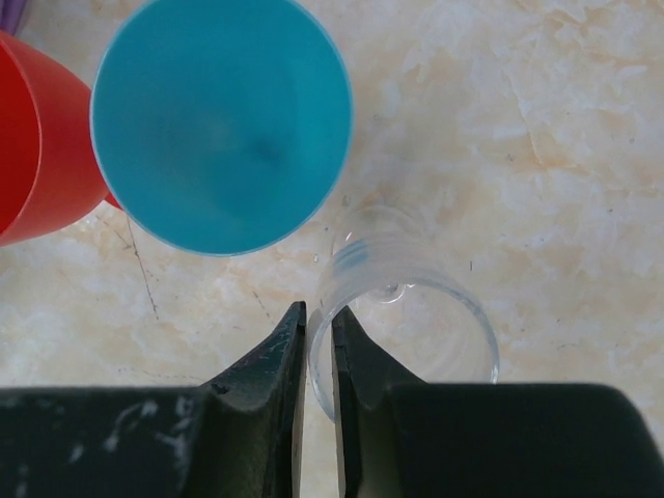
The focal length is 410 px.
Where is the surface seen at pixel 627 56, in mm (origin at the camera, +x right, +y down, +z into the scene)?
(207, -137, 282)

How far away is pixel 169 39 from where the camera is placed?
0.13 meters

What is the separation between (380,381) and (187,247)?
0.08m

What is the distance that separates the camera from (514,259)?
305 millimetres

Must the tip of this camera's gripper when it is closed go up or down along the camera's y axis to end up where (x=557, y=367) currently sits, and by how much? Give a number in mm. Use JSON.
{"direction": "down", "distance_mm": 72}

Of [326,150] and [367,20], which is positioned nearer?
[326,150]

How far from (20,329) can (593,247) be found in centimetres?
44.0

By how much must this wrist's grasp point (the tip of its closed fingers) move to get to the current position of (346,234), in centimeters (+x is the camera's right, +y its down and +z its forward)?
(1.4, -3.3, 15.0)

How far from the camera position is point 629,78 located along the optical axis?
0.28m

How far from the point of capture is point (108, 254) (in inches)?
11.71

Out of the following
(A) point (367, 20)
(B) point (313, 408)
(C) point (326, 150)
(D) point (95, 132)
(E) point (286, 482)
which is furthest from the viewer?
(B) point (313, 408)

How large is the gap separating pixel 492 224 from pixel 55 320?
1.103 feet

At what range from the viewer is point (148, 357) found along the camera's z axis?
31.2 centimetres

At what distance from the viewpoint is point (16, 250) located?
0.970 ft

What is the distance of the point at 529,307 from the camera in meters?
0.31

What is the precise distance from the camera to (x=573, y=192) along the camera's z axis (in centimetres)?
29.7

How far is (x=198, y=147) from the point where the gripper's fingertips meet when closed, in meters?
0.09

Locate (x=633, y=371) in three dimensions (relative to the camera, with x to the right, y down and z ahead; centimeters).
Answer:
(24.2, 9.6, 32.2)

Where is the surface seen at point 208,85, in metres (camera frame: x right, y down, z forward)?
(-0.049, -0.067, 0.162)

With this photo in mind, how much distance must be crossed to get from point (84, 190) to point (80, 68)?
0.17 metres

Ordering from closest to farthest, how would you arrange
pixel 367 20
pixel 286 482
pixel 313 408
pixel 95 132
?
pixel 286 482 → pixel 95 132 → pixel 367 20 → pixel 313 408

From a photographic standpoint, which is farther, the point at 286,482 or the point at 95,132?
the point at 95,132

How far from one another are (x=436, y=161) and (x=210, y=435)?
0.28m

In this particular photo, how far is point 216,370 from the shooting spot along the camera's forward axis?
0.31 metres

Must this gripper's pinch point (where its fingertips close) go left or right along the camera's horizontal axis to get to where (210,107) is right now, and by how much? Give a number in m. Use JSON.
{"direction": "left", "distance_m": 0.047}

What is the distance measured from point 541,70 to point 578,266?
0.15 m
